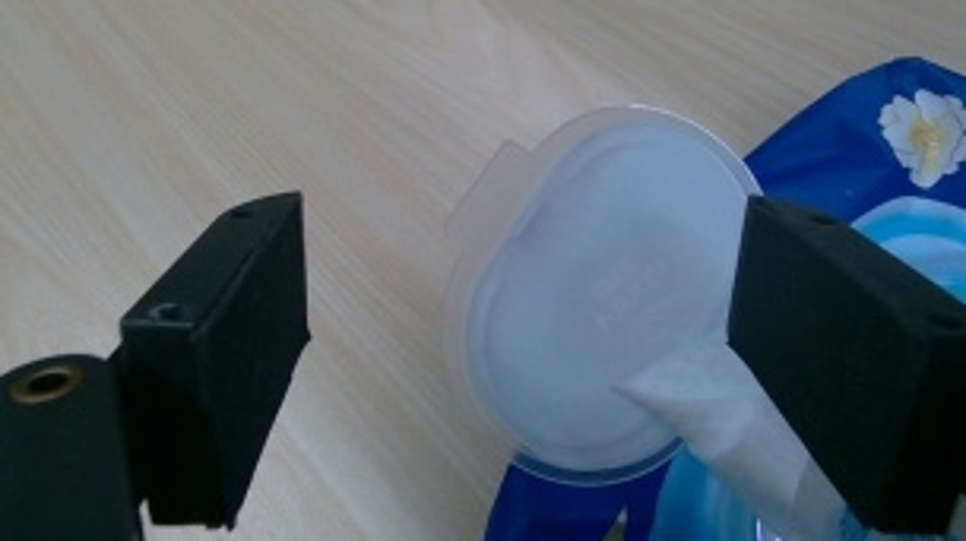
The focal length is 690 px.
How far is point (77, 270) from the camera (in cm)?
22.3
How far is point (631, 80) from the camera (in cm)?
24.1
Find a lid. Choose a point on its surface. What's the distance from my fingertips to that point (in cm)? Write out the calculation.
Where the fingertips would meet: at (506, 226), depth ~ 11.2 cm
Lid: at (593, 226), depth ~ 16.0 cm
Forward = object depth - fingertip depth = 16.0 - 11.2 = 4.8 cm
Right of the fingertips ~ 2.4 cm
Down from the fingertips ~ 0.3 cm
Distance = sqrt(forward**2 + right**2 + down**2) = sqrt(4.8**2 + 2.4**2 + 0.3**2) = 5.4 cm
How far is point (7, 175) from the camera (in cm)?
24.6
